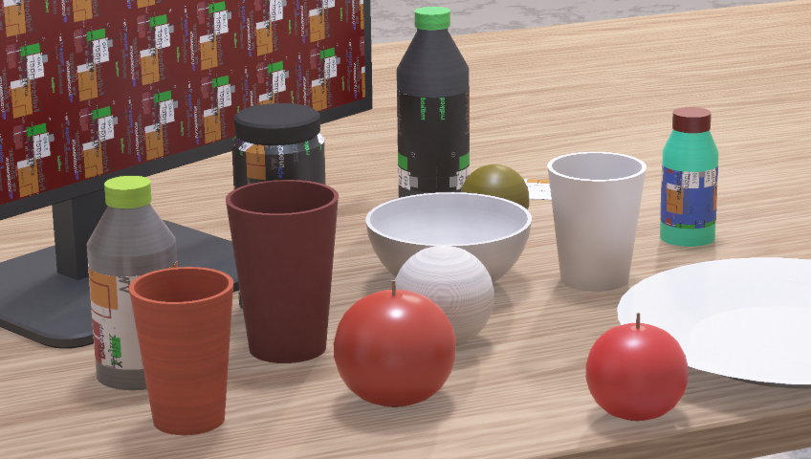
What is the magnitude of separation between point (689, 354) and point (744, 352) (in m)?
0.040

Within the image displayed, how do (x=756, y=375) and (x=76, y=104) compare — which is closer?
(x=756, y=375)

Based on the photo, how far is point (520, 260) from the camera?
4.913ft

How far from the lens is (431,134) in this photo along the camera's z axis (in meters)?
1.598

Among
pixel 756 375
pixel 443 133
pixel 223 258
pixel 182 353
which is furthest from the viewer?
pixel 443 133

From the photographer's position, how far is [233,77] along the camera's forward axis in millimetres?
1502

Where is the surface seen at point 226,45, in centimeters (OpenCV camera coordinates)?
(-14.0, -14.3, 148.9)

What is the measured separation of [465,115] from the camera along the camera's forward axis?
1.608 meters

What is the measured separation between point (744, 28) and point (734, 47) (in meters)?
0.096

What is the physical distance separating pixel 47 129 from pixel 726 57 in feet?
3.121

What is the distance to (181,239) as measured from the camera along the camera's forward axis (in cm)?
152.6

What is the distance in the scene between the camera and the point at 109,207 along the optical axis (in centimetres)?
125.4

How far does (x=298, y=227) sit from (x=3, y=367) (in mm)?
230

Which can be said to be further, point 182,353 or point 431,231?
point 431,231

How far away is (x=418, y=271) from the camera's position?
130.3cm

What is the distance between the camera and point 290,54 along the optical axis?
1542 millimetres

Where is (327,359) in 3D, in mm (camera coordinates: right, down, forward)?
(-54, 89, 1317)
